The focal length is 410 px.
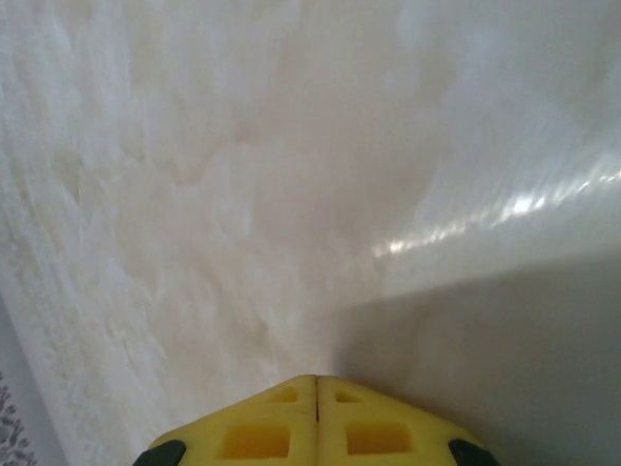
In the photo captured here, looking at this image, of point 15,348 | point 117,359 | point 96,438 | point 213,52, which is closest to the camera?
point 213,52

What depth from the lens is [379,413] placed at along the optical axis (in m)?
0.072

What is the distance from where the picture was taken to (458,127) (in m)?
0.060

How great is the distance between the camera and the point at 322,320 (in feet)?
0.307

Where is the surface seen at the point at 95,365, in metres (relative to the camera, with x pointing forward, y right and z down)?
(0.287, -0.151, 0.093)

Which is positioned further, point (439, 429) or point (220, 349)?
point (220, 349)

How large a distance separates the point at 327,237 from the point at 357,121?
0.080 ft

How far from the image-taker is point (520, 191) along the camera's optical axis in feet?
0.184

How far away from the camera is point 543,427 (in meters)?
0.062

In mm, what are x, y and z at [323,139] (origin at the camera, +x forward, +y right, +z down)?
(79, 2, -18)

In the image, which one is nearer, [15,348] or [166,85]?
[166,85]

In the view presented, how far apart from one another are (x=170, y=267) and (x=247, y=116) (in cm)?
7.4

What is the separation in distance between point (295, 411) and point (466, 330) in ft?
0.107

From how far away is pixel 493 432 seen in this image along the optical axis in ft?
0.227

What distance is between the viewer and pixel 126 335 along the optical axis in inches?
8.18

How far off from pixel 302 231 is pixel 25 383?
31.92 inches

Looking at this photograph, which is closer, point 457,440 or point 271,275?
point 457,440

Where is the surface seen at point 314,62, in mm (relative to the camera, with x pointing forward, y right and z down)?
(75, 1, -31)

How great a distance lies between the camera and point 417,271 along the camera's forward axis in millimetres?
72

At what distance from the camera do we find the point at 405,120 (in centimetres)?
6.6

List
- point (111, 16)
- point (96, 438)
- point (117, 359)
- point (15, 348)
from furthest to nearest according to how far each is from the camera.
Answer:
point (15, 348) → point (96, 438) → point (117, 359) → point (111, 16)

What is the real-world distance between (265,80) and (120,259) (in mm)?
129

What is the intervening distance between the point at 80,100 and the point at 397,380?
0.159 m
